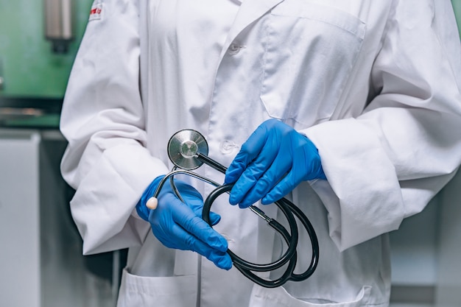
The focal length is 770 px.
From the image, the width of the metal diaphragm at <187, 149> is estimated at 4.5cm.
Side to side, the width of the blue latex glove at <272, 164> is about 8.2cm.
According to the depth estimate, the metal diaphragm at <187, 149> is 87.1cm from the camera.
